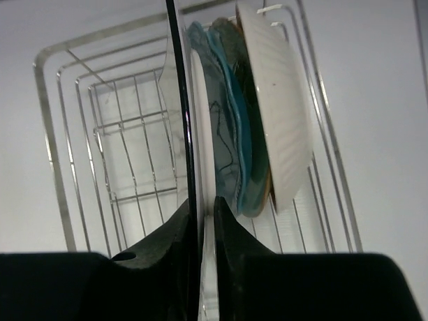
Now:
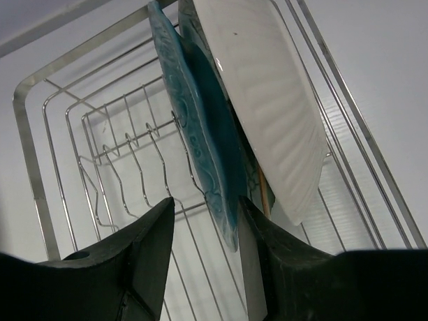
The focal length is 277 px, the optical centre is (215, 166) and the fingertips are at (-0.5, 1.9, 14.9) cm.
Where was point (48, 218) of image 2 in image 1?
[60, 180]
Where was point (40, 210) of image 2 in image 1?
[55, 172]
